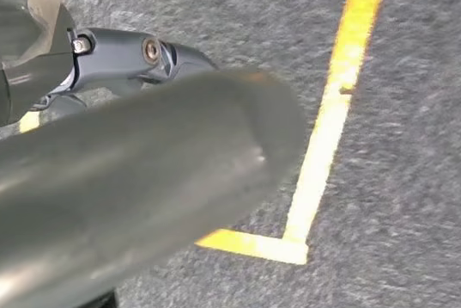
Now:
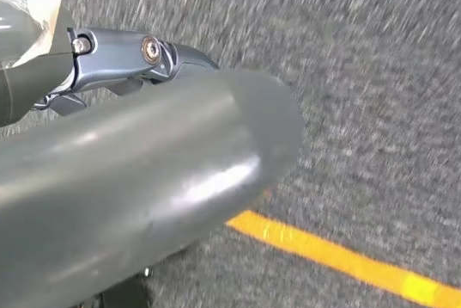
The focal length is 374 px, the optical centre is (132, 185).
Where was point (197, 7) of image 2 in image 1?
out of view
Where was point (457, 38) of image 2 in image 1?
out of view
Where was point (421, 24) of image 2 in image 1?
out of view
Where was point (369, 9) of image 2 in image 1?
out of view
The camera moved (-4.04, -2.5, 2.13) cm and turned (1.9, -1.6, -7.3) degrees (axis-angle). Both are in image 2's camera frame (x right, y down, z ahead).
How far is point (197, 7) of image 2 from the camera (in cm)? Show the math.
Same point in image 1: out of view, so can't triangulate
Depth ≈ 26.2 cm
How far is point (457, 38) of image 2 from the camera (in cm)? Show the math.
Same point in image 1: out of view, so can't triangulate
Depth ≈ 21.9 cm
